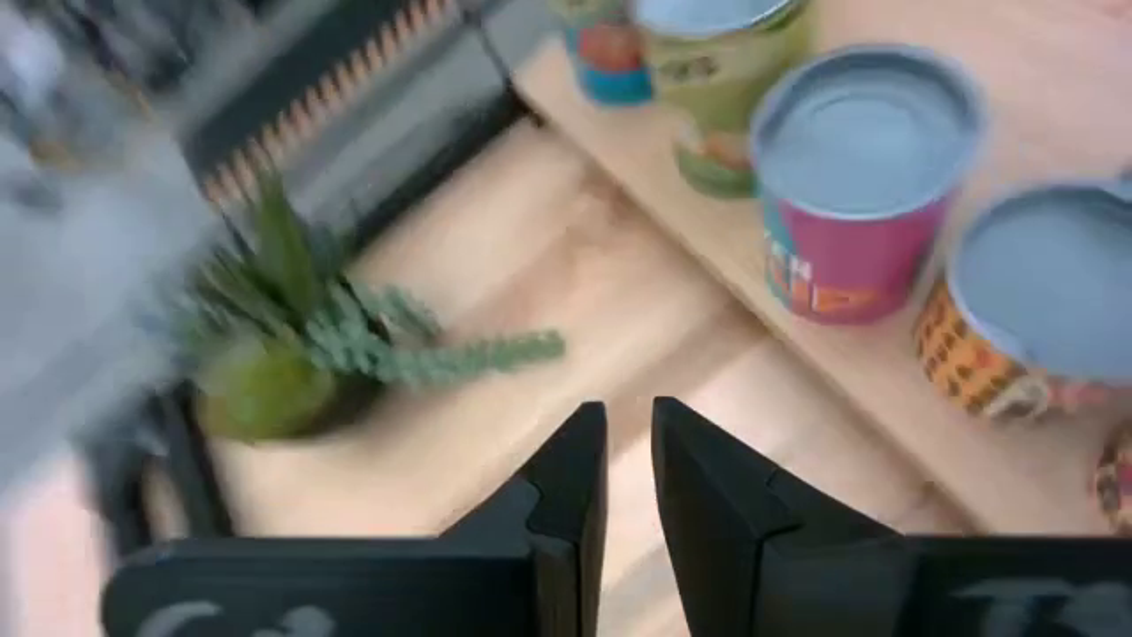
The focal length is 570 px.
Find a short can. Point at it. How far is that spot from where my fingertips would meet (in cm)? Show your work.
Where the fingertips would meet: pixel (624, 424), depth ≈ 11.0 cm
Short can: pixel (1023, 324), depth ≈ 16.6 cm
Forward = object depth − fingertip depth = 16.6 − 11.0 = 5.6 cm
Right of the fingertips ≈ 12.3 cm
Down from the fingertips ≈ -1.9 cm
Total distance = √(forward² + right² + down²) = √(5.6² + 12.3² + (-1.9)²) = 13.6 cm
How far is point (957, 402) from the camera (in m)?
0.21
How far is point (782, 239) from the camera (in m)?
0.20
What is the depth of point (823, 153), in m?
0.18
